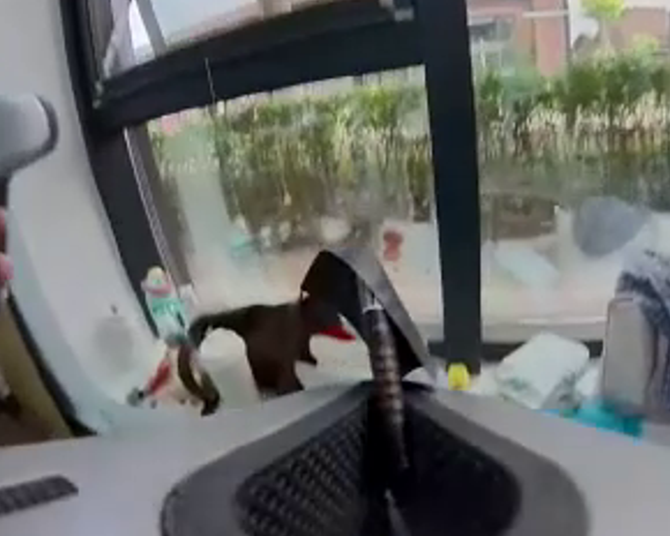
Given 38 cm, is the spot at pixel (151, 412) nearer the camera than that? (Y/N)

N.

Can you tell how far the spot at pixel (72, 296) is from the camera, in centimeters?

81.8 cm.

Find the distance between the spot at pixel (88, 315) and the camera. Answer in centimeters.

86.1 cm.

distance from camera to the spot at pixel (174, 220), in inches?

43.6 in.

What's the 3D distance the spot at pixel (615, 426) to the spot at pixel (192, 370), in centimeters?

80.8 cm.

